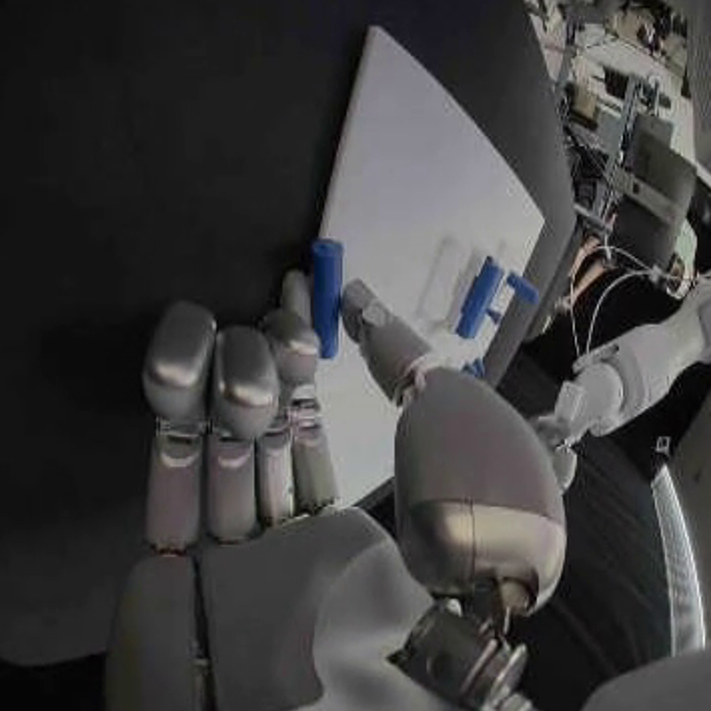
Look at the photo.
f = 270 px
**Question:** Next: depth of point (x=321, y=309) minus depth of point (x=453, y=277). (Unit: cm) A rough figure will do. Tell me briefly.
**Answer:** -9 cm.

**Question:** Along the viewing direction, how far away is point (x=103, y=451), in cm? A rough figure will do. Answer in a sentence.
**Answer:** It's 10 cm away.

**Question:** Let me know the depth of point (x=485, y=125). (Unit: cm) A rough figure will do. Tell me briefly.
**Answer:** Somewhere near 16 cm.

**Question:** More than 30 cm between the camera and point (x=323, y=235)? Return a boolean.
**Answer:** False

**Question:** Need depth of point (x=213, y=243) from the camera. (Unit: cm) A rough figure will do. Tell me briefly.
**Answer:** About 10 cm.

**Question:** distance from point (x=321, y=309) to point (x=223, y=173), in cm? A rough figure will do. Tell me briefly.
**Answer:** Approximately 7 cm.

